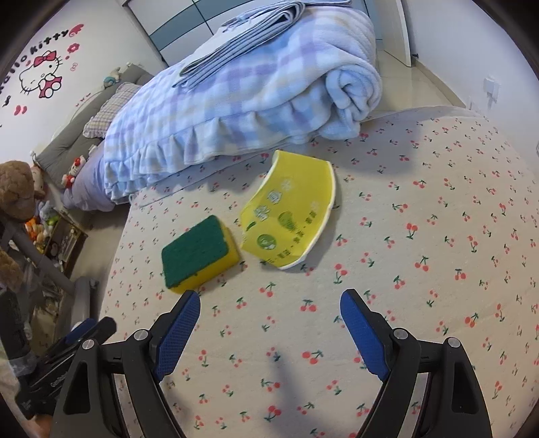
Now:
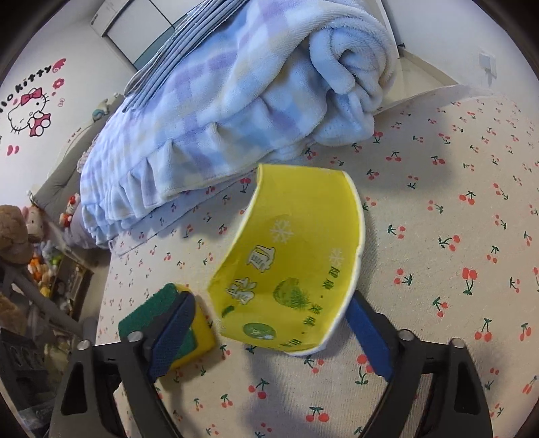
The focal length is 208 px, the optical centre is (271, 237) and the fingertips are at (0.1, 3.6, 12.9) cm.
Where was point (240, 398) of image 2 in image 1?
[252, 298]
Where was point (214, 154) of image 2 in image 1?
[249, 132]
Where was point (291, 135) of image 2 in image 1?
[304, 129]
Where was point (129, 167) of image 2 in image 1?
[173, 131]
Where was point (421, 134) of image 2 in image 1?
[396, 139]
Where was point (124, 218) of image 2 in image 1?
[154, 173]
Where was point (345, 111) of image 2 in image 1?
[342, 118]
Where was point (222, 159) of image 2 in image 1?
[255, 136]
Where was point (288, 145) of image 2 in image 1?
[301, 134]
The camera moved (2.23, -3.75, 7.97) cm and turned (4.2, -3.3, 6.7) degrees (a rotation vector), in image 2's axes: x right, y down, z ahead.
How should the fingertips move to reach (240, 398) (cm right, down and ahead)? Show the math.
In image 1: (252, 298)
Lens distortion: too large to triangulate
Depth ≈ 11.2 cm
Right of the camera ≈ -2.2 cm
Down from the camera ≈ 11.3 cm
Offset = (right, down, depth) - fingertips = (-2.2, 11.3, 11.2) - (0.1, 3.6, 12.9) = (-2.3, 7.7, -1.7) cm
Would closing now pinch that exact spot? no
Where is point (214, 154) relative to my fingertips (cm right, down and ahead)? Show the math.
In image 1: (249, 132)
Lens distortion: small
Corrected for the turn = (249, 132) rotated by (-4.2, 3.3, -6.7) degrees = (251, 153)
Parallax in x = 251 - 214 = 37 px
Pixels from centre = 251 - 271 = -20 px
Depth = (focal length · move right - pixels from centre · move ahead) / parallax = (208 · 2.23 - (-20) · 7.97) / 37 = (463.84 - (-159.4)) / 37 = 623.24 / 37 = 16.8 cm
Right of the camera ≈ -5.0 cm
Down from the camera ≈ -7.3 cm
Offset = (right, down, depth) - fingertips = (-5.0, -7.3, 16.8) - (0.1, 3.6, 12.9) = (-5.1, -10.9, 3.9) cm
Would closing now pinch that exact spot? no
